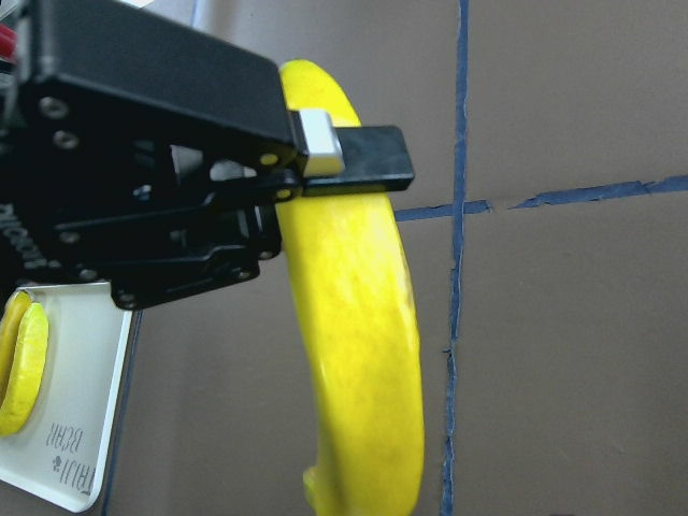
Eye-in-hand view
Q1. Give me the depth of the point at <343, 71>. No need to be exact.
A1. 50 centimetres

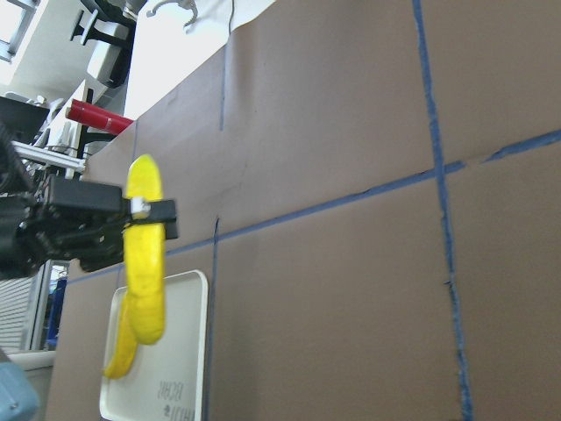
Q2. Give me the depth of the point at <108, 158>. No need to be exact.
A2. 121 centimetres

